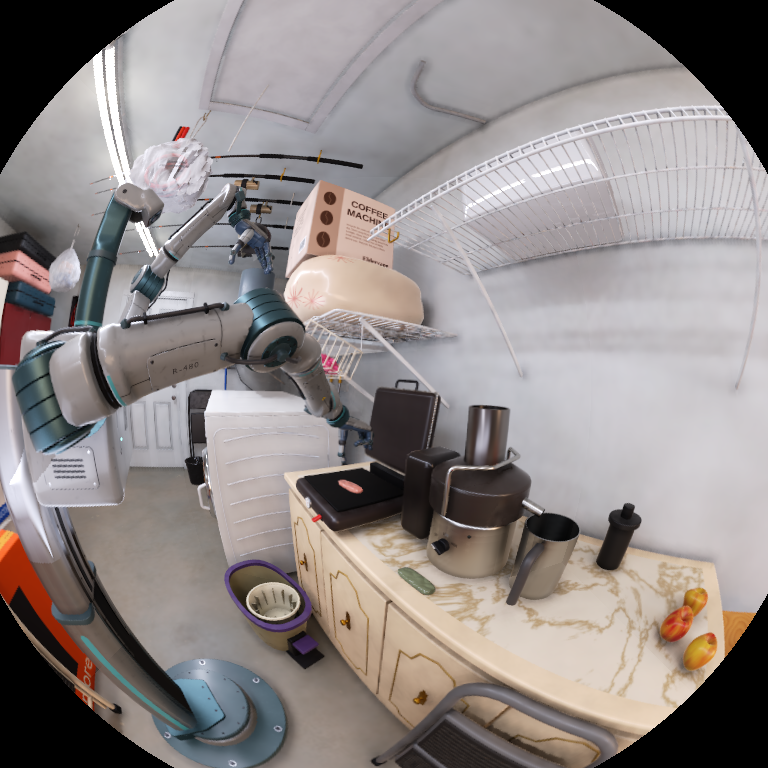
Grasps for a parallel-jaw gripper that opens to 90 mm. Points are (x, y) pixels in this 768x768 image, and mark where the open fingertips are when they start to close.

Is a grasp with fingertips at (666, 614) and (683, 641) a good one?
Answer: Yes

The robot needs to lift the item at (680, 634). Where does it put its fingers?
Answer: [[661, 617], [688, 636]]

